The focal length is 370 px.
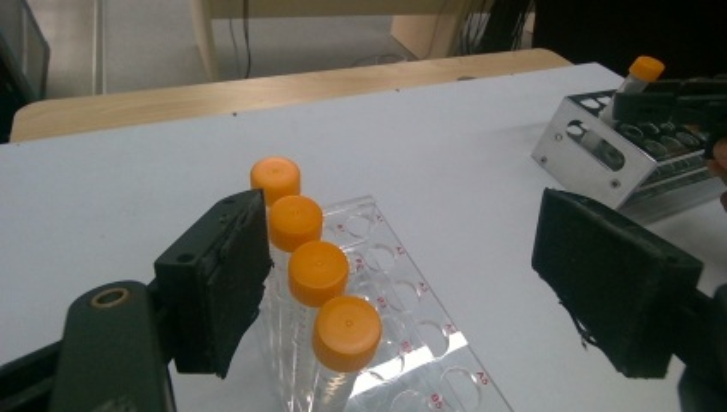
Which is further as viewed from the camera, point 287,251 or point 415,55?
point 415,55

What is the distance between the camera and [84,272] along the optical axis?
242 mm

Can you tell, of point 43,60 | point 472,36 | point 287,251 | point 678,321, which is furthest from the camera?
point 472,36

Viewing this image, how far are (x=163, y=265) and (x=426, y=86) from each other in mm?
463

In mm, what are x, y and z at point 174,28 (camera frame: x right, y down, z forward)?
(-1038, -976, 2031)

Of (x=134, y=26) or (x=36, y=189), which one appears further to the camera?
(x=134, y=26)

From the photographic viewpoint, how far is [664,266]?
0.063 m

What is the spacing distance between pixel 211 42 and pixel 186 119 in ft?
4.213

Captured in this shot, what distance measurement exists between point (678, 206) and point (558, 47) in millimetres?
1212

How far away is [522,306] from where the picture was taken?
10.60 inches

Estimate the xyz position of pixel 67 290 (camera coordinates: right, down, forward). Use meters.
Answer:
(-0.185, 0.053, 0.231)

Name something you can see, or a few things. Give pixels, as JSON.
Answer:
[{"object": "clear plastic rack", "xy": [412, 292]}]

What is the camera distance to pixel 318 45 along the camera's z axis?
2.103 metres

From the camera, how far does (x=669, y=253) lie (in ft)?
0.212

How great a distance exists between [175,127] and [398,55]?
6.544 ft

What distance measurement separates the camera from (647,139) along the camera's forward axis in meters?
0.316

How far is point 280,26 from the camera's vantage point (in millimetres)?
2220

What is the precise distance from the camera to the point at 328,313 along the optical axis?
0.374 feet
